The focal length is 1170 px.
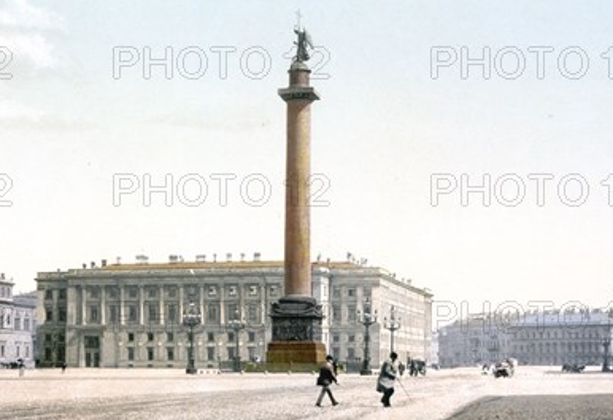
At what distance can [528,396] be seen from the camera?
3854 centimetres

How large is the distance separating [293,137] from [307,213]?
4227 mm

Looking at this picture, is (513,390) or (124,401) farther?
(513,390)

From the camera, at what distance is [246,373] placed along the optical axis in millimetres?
74968

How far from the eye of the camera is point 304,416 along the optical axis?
24.4m

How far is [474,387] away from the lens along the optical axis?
52.3 metres

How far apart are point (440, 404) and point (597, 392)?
1356 centimetres

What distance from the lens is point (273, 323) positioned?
66.6 metres

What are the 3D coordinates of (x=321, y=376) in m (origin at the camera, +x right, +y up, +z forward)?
(0.37, -4.11, 28.79)

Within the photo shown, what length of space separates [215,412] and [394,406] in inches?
244

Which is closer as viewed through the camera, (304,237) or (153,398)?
(153,398)

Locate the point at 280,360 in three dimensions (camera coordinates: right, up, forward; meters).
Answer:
(-1.49, -8.52, 66.03)

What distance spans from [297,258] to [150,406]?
1368 inches

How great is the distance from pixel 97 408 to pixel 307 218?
36.6 m

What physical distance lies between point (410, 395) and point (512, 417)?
14.4m

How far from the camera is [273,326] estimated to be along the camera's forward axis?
6669 centimetres

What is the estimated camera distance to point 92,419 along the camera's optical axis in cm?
2269

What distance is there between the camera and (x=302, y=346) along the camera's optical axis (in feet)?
214

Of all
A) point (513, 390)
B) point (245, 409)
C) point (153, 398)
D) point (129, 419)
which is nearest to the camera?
point (129, 419)

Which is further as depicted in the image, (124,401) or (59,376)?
(59,376)

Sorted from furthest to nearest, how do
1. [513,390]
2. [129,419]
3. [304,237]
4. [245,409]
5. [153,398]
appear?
[304,237] → [513,390] → [153,398] → [245,409] → [129,419]

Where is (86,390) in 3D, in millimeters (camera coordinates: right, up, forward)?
(-7819, -6408, 41107)

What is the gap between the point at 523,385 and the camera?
55.7 metres
